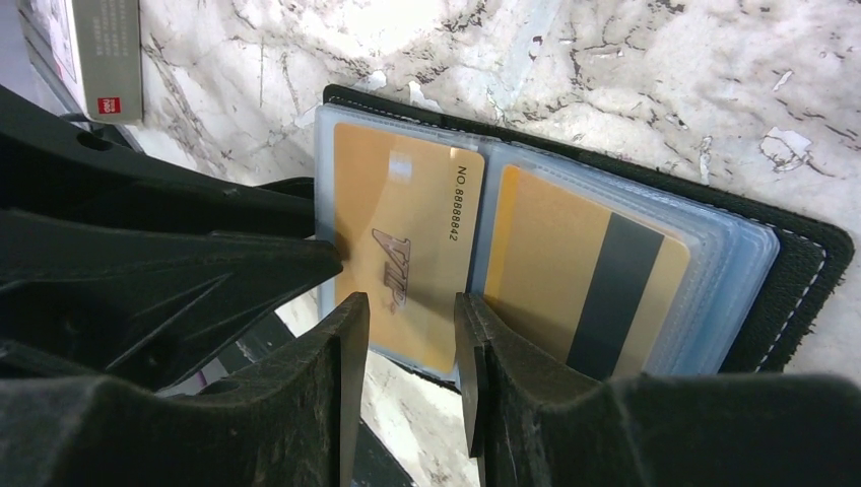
end effector lateral offset to the card holder @ 817,249 - 8.2 cm right
Euclidean distance to the gold credit card @ 407,180 from fingertips - 4.0 cm
